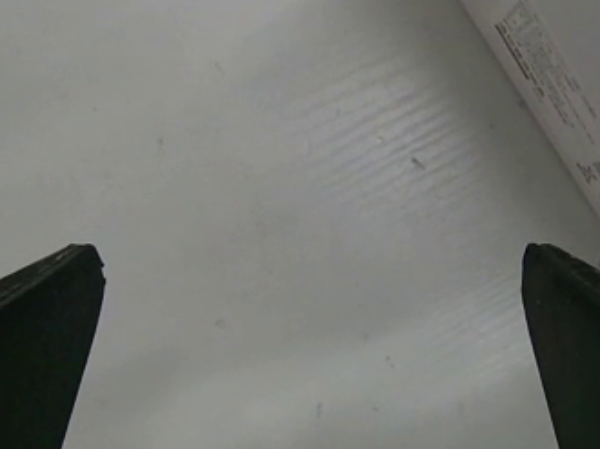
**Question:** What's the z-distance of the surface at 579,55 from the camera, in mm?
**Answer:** 183 mm.

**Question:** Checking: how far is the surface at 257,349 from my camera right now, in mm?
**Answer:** 253 mm.

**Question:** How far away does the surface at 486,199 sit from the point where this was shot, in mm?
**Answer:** 250 mm.

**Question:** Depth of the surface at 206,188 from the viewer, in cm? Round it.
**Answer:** 26 cm.

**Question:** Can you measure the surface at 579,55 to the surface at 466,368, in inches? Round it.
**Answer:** 5 in.

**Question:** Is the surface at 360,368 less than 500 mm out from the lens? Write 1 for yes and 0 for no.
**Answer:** 1

